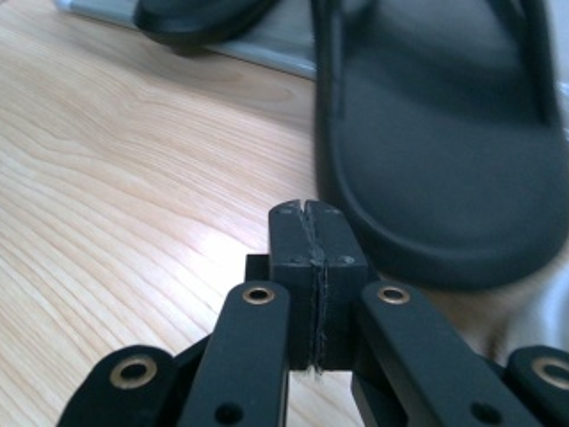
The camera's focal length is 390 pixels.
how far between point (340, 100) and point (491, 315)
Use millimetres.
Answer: 101 millimetres
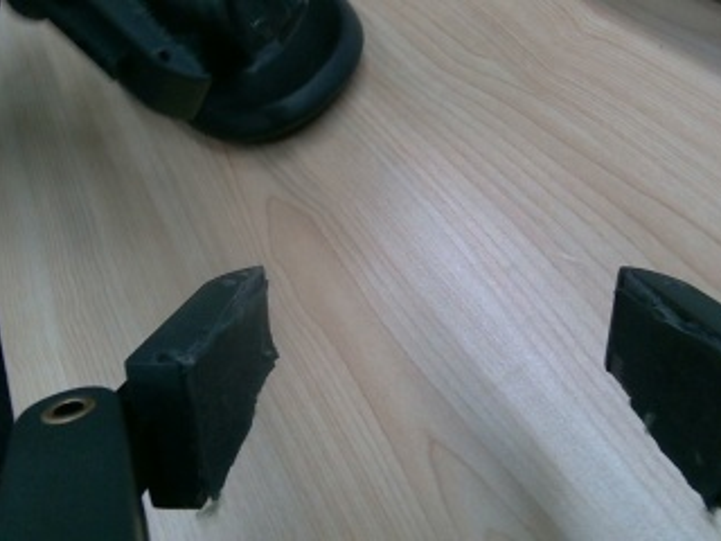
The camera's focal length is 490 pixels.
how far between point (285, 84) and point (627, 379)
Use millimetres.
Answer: 206 millimetres
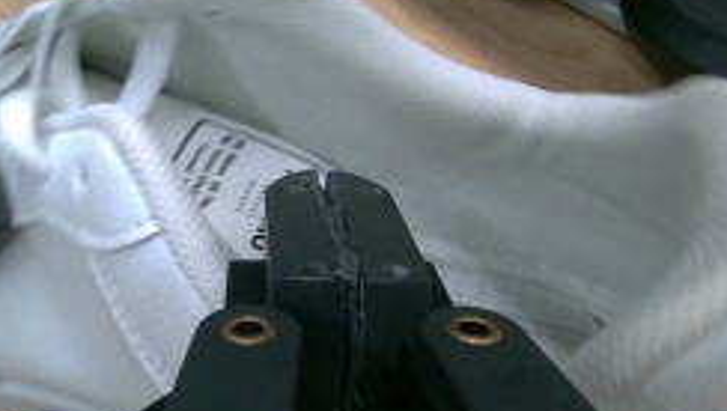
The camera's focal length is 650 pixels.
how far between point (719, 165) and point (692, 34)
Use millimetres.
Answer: 96 millimetres
